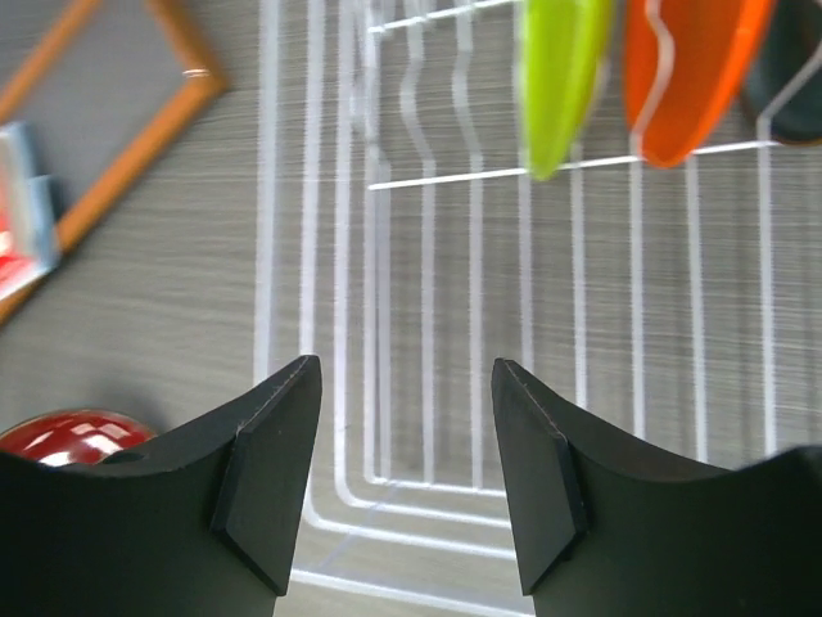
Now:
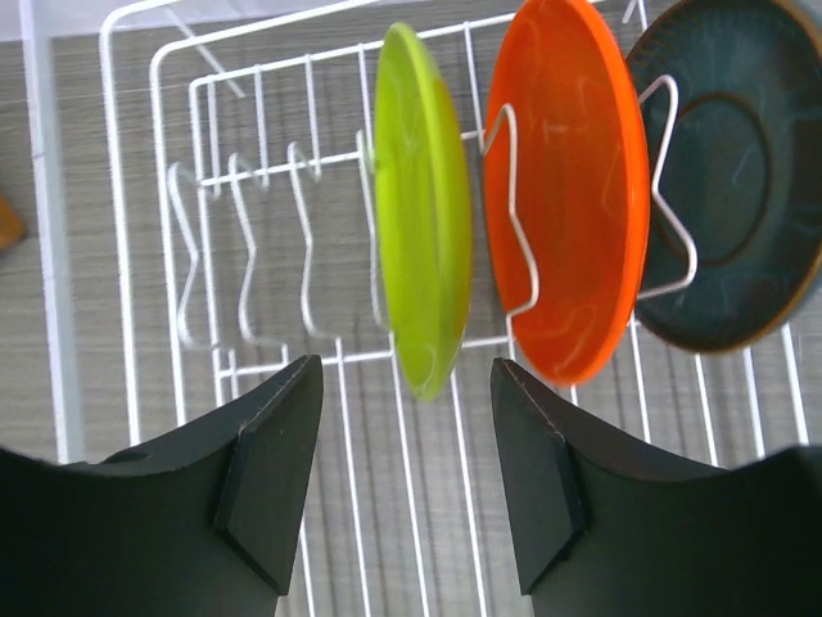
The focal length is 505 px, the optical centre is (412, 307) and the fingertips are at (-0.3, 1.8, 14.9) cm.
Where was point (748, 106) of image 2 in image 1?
out of view
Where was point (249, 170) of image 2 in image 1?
[420, 15]
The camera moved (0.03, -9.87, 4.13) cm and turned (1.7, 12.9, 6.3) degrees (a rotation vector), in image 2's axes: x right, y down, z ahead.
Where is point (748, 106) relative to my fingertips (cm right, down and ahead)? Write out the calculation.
Match in image 1: out of view, so can't triangulate
Estimated depth ≈ 18.0 cm
Right of the camera ≈ 12.1 cm
Down from the camera ≈ -7.3 cm
Offset = (right, down, depth) - fingertips = (12.1, -7.3, 18.0) - (-0.3, 1.8, 14.9) = (12.4, -9.1, 3.1) cm
Between the fingers? no
